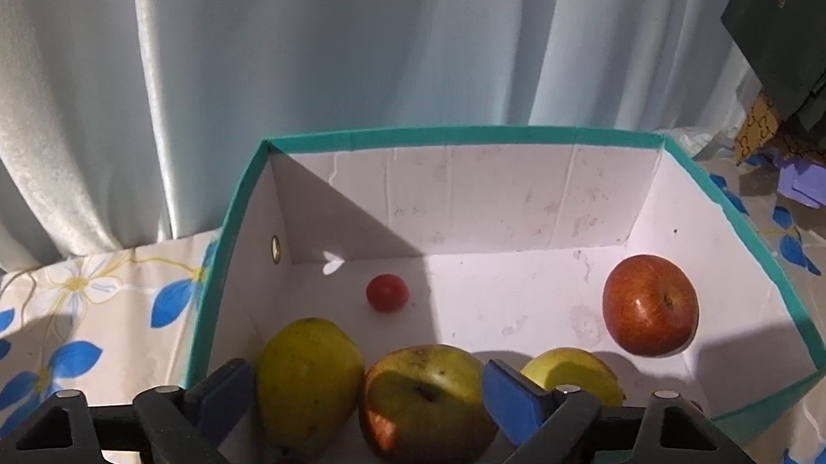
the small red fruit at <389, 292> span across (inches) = 1.1
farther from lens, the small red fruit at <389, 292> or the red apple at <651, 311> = small red fruit
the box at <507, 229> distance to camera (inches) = 12.8
